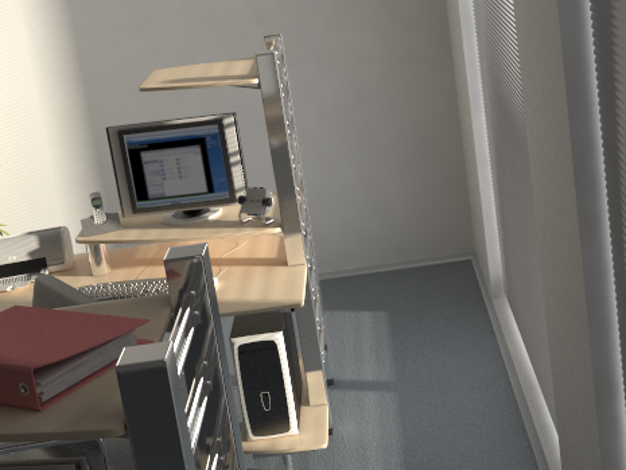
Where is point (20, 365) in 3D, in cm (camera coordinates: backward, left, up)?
(-188, 44, -19)

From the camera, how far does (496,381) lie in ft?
16.7

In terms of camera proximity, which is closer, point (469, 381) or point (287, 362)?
point (287, 362)

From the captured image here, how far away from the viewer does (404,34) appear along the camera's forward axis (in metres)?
6.25

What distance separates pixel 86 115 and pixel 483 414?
2808 mm

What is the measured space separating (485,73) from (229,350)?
1840 mm

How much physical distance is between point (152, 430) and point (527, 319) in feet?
10.8

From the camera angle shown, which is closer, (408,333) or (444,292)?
(408,333)

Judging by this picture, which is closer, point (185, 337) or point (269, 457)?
point (185, 337)

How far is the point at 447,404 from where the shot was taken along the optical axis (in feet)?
16.3

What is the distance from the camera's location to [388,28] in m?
6.24

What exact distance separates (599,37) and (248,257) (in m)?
2.51

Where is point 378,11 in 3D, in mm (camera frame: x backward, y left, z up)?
(-6217, -344, 1175)

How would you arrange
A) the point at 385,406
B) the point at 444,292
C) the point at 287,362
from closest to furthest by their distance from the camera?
the point at 287,362 < the point at 385,406 < the point at 444,292

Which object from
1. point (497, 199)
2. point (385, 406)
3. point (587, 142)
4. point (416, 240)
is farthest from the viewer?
point (416, 240)

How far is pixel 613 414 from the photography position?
9.66 ft

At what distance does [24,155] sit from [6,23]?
2.31 ft

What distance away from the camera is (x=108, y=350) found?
200 cm

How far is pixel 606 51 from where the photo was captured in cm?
250

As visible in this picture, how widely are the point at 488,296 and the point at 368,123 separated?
1169 mm

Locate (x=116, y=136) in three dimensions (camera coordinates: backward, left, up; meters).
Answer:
(-4.82, 0.77, 0.39)

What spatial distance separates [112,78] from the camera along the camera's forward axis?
636 centimetres

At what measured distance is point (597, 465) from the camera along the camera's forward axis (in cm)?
306
